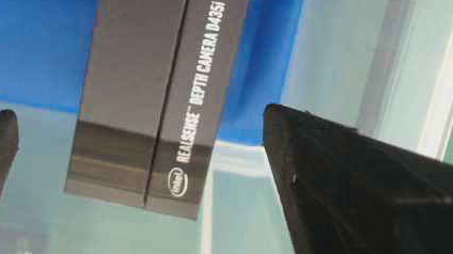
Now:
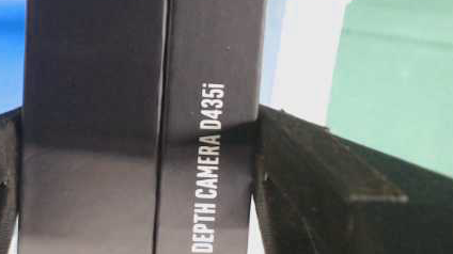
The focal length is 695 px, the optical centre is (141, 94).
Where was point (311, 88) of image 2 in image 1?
[438, 89]
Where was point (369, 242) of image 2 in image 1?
on the gripper
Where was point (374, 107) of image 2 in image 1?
out of view
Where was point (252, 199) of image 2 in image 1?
moved
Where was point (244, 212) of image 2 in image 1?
moved
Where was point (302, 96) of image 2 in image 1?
[426, 99]
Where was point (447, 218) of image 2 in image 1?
on the gripper
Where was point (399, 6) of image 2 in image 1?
out of view
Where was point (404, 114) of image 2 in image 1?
out of view
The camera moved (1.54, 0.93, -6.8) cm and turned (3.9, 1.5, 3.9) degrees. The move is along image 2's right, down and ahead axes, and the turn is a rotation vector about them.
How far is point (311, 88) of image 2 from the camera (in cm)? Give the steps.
Match in image 1: (438, 89)
Lens distortion: small
With the camera's turn undone = (438, 89) rotated by (-3.9, -1.5, -3.9) degrees = (418, 117)
Shift in x = 418 - 311 = 107 px
Pixels from centre = 418 - 141 = 277 px
Depth = (focal length × move right - pixels from centre × move ahead) / shift = (695 × 1.54 - 277 × (-6.8)) / 107 = (1070.3 - (-1883.6)) / 107 = 2953.9 / 107 = 27.6 cm
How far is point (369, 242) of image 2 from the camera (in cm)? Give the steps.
Match in image 1: it moves with the camera, so can't triangulate
Estimated depth ≈ 9.0 cm
